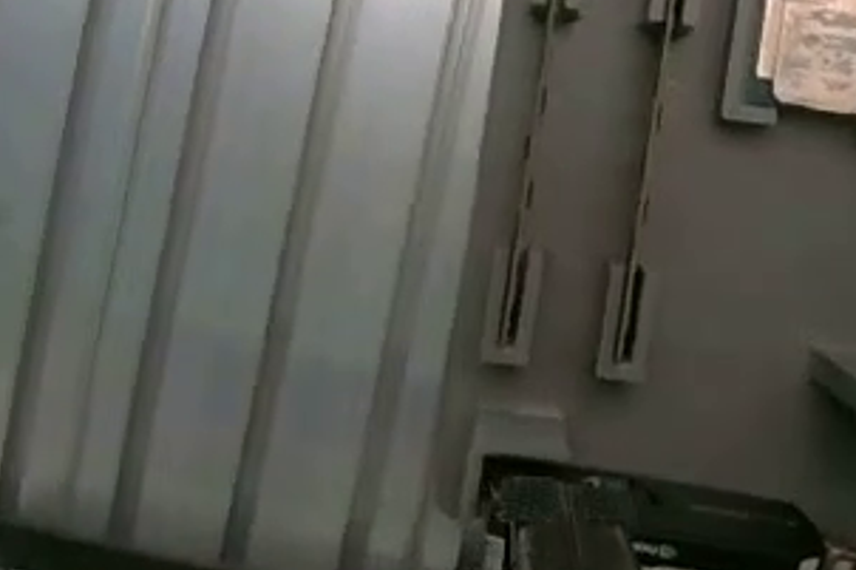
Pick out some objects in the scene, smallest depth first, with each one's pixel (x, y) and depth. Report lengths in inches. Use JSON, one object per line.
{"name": "black plastic part", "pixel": [627, 296], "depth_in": 13.6}
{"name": "black plastic part", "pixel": [514, 287], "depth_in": 13.6}

